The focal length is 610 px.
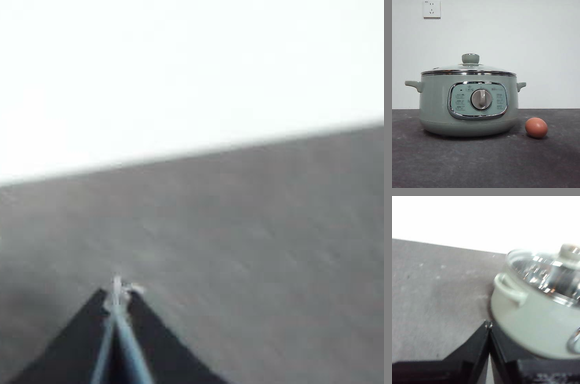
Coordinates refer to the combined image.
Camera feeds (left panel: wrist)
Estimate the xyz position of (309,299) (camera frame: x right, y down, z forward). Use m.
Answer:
(0.089, 0.083, 0.487)

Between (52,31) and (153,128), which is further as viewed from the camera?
(153,128)

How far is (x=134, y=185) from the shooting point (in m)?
0.76

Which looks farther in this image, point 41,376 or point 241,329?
point 241,329

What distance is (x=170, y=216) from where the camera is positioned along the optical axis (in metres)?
0.66

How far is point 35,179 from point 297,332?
1.619 feet

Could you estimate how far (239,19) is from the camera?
731 mm

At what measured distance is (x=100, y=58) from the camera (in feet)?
2.50

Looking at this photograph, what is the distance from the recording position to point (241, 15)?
28.70 inches

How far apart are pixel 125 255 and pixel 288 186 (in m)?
0.20

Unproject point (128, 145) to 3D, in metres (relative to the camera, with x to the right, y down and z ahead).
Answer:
(-0.085, -0.062, 0.810)

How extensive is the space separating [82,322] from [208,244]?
0.49 m

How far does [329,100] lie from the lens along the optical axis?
768 millimetres

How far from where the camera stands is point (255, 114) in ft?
2.57

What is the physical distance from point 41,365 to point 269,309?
0.41m

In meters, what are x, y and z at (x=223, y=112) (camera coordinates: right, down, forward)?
(0.039, -0.100, 0.785)

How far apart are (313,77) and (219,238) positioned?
26.8cm

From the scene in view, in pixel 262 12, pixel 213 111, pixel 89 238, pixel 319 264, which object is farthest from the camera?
pixel 213 111

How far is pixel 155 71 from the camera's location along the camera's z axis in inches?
30.21

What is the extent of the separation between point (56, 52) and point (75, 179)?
0.17 m

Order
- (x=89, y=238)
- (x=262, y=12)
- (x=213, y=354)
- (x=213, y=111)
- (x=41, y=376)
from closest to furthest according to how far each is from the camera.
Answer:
(x=41, y=376), (x=213, y=354), (x=89, y=238), (x=262, y=12), (x=213, y=111)

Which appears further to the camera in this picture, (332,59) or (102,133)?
(102,133)

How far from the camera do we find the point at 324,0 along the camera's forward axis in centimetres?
71.6
